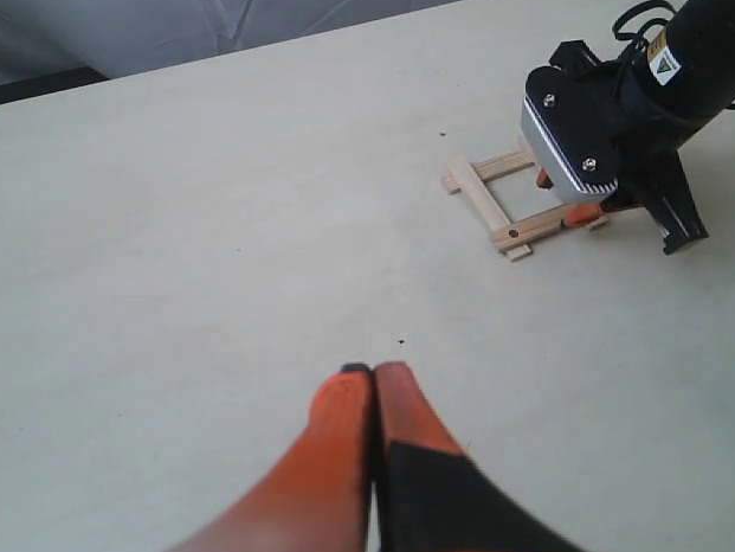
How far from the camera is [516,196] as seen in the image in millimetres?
515

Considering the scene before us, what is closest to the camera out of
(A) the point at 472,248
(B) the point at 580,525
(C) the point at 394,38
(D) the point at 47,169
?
(B) the point at 580,525

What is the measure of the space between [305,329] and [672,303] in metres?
0.28

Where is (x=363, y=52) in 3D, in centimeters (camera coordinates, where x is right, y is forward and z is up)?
(-0.4, 63.6, 24.7)

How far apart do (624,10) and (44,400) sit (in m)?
0.70

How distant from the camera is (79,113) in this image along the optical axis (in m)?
0.59

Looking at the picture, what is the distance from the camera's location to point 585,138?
13.23 inches

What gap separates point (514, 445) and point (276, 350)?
0.18m

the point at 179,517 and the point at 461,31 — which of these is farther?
the point at 461,31

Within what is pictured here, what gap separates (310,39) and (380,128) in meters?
0.17

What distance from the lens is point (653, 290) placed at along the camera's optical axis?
46.0 cm

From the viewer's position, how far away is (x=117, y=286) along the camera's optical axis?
0.48 metres

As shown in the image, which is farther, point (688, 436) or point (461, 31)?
point (461, 31)

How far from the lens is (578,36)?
64.3cm

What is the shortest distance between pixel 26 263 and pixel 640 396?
48.9 centimetres

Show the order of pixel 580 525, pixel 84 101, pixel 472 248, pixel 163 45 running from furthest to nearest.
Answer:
pixel 163 45
pixel 84 101
pixel 472 248
pixel 580 525

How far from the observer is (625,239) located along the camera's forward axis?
48.7 centimetres

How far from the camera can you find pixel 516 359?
43.2 cm

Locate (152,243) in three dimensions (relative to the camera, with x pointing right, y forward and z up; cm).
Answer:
(-18.3, 49.8, 2.8)

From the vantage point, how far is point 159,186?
1.749ft

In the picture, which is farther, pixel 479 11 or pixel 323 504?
pixel 479 11

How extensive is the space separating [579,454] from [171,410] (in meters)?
0.28

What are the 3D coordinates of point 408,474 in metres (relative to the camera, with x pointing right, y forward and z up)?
(0.005, 0.079, -0.026)
